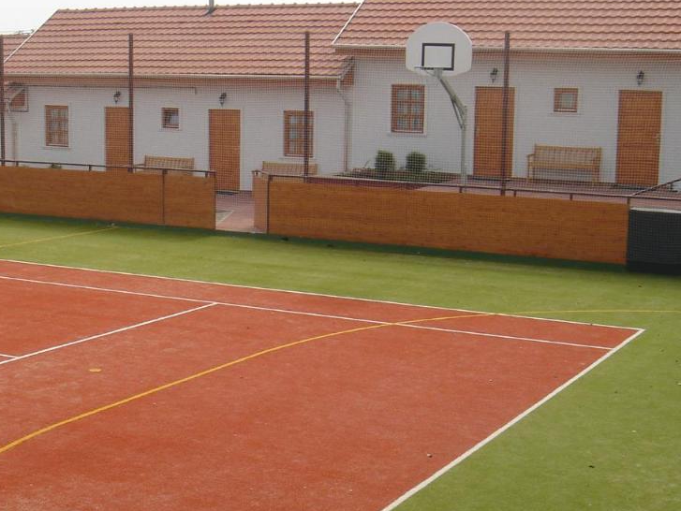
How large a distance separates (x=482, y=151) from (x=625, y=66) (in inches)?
144

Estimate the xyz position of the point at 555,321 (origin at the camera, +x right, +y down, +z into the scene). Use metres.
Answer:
(3.08, 0.95, 17.10)

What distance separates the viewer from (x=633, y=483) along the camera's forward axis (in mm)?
10423

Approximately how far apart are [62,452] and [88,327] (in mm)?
5447

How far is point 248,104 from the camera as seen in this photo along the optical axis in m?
30.2

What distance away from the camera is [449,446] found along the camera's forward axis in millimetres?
11334

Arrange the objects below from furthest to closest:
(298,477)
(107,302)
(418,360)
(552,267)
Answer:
(552,267), (107,302), (418,360), (298,477)

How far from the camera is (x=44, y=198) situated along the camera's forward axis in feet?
88.3

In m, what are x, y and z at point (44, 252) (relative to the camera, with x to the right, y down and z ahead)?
(-5.75, -0.06, 22.49)

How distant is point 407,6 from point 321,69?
116 inches

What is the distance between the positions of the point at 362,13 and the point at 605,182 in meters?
8.02

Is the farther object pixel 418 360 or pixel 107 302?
pixel 107 302

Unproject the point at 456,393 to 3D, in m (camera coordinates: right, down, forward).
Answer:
(1.30, 1.55, 13.25)

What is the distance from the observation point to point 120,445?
11.2m

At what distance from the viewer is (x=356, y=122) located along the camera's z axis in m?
29.1

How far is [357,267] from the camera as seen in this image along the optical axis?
2143 cm

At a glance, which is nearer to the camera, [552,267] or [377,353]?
[377,353]

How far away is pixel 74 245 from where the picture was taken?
23299 mm

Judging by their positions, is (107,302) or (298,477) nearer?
(298,477)

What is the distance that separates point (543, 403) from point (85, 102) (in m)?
22.2

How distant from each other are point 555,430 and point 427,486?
214 cm

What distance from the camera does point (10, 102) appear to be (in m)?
33.0

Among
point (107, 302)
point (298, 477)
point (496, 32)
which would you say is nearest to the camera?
point (298, 477)
